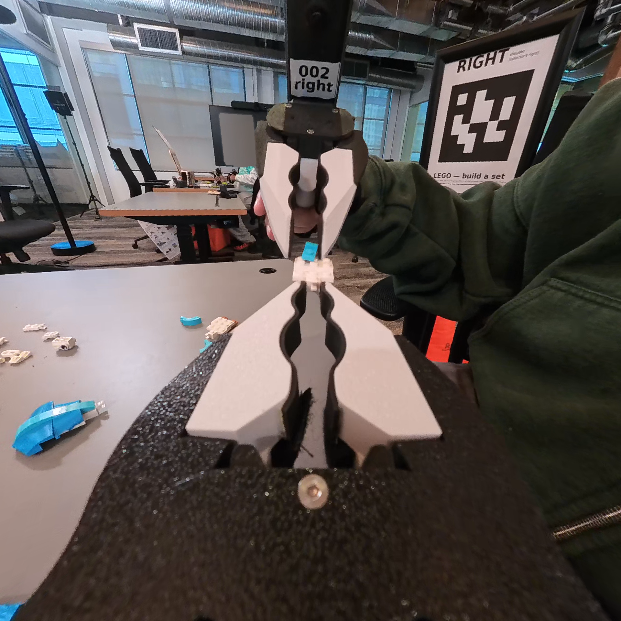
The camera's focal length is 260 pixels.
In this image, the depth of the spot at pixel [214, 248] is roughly 9.8 feet.
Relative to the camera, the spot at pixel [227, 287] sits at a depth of 1.5 feet.
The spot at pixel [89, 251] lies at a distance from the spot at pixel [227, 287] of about 11.2 feet.
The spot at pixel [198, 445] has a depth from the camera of 0.2 feet.
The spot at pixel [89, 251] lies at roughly 9.5 feet from the camera.
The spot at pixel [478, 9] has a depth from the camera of 12.4 feet.
